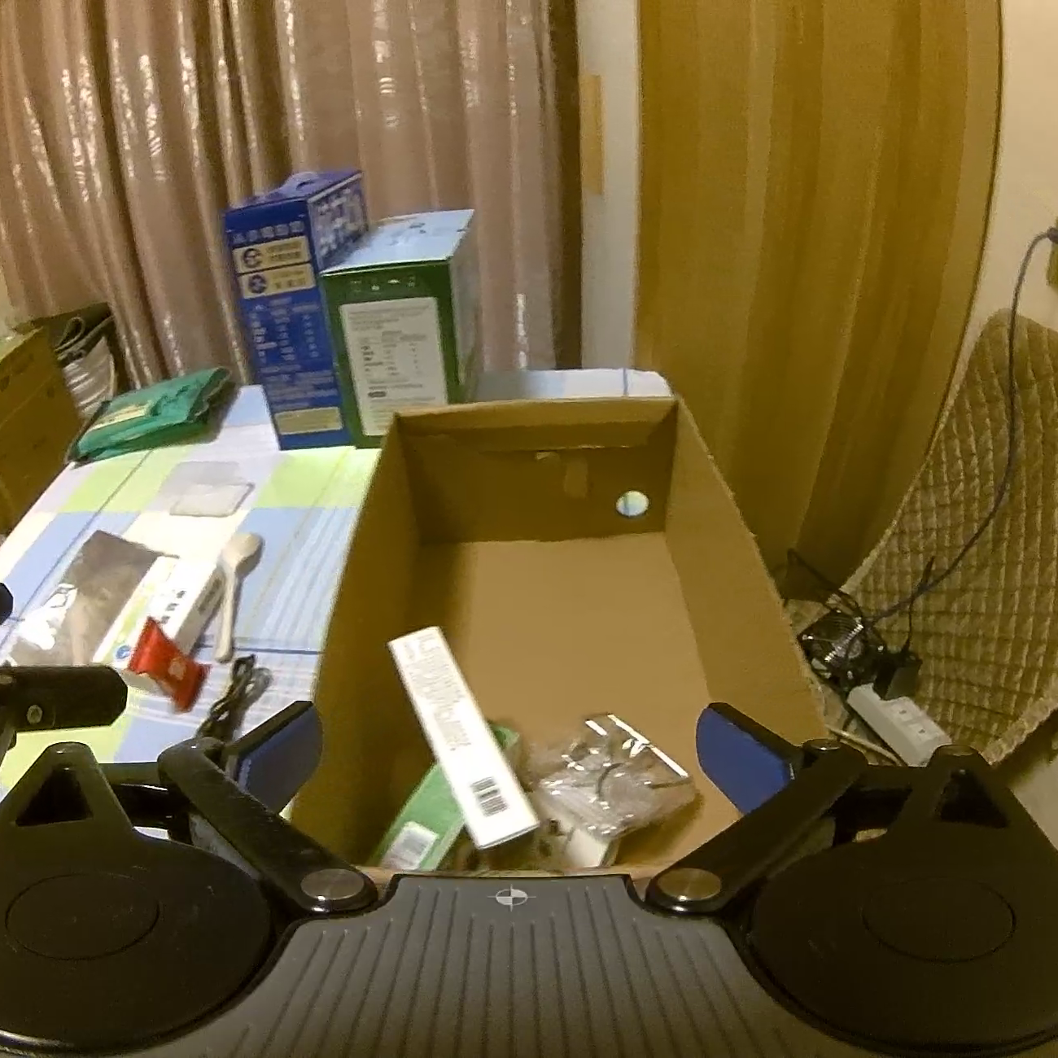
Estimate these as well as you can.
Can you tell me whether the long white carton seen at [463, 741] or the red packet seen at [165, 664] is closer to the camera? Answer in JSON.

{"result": "long white carton"}

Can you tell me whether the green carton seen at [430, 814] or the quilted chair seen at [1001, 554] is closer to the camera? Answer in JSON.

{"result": "green carton"}

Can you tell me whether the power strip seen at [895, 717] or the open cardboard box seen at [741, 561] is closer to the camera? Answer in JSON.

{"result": "open cardboard box"}

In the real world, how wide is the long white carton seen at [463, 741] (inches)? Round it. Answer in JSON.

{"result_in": 1}

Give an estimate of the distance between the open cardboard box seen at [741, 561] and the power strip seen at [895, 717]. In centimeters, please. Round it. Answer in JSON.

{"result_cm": 54}

